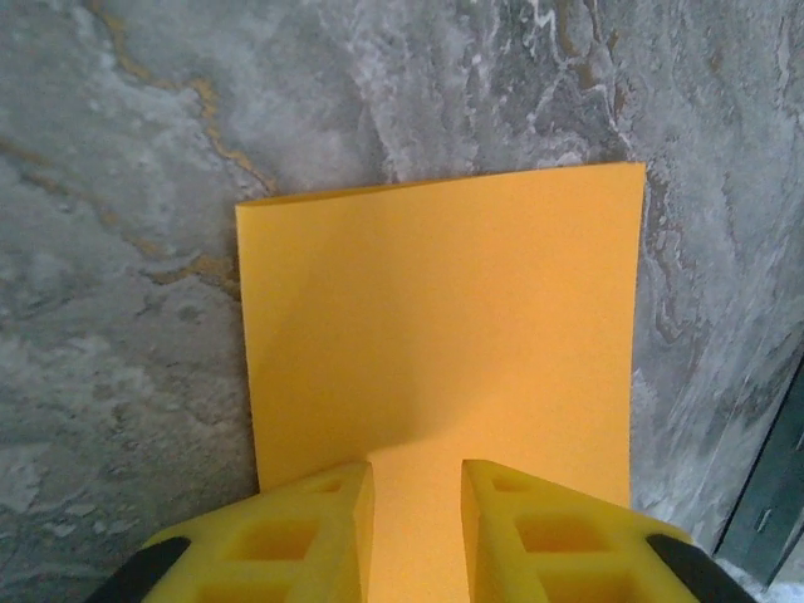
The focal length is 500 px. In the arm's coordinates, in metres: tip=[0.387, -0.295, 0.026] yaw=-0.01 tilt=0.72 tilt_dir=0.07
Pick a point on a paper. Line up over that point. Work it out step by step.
Paper: at (436, 325)
Going straight down, the gripper lands at: (398, 474)
Gap right in the picture ≈ 0.010 m
Gap up in the picture ≈ 0.029 m
Picture right, in the arm's axes = (cos(yaw), sin(yaw)) = (cos(-0.01), sin(-0.01)) = (1.000, -0.010)
Picture up, in the arm's axes = (-sin(yaw), cos(yaw)) = (0.010, 1.000)
Move = gap right · picture right + gap up · picture up = 0.010 · (1.000, -0.010) + 0.029 · (0.010, 1.000) = (0.010, 0.029) m
Goal = tip + move = (0.387, -0.295) + (0.010, 0.029) = (0.397, -0.266) m
Length of the move = √(0.010² + 0.029²) = 0.031 m
Already lined up (within 0.02 m)? 0.031 ≥ 0.02, so no
